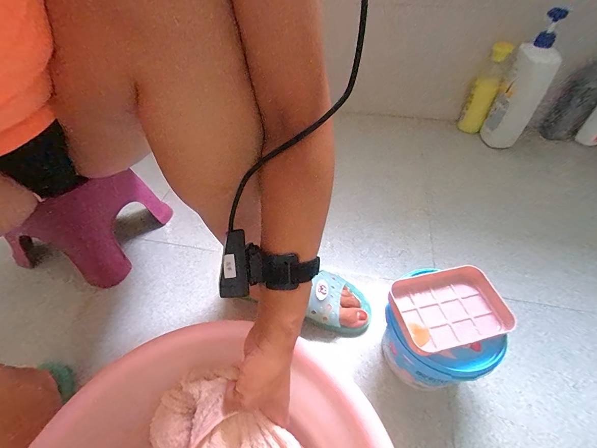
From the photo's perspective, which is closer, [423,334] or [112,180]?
[423,334]

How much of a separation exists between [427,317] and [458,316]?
0.124ft

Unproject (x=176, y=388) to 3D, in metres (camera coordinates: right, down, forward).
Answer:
(-0.145, 0.196, 0.359)

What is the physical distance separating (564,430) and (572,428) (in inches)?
0.46

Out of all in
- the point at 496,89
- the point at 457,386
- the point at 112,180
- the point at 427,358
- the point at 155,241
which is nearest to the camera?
the point at 427,358

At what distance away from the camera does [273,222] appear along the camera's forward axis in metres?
0.317

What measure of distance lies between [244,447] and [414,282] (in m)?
0.267

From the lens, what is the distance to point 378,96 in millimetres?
821

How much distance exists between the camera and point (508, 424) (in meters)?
0.395

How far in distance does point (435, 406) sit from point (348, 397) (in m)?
0.177

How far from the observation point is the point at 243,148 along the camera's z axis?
296 millimetres

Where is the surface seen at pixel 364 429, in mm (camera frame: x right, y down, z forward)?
(65, 203, 296)

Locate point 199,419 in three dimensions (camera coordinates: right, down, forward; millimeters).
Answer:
(-108, 214, 328)

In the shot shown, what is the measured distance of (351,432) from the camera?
310 mm

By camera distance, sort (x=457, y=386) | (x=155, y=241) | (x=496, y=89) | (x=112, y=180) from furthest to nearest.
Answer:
(x=496, y=89), (x=155, y=241), (x=112, y=180), (x=457, y=386)

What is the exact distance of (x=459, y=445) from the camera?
1.251 feet

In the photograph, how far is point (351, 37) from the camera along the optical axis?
0.235 metres

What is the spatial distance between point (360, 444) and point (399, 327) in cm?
12.3

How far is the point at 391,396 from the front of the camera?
1.376ft

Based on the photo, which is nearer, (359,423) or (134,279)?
(359,423)

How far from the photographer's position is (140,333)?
48.8 cm

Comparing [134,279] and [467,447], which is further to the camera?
[134,279]

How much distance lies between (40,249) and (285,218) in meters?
0.524
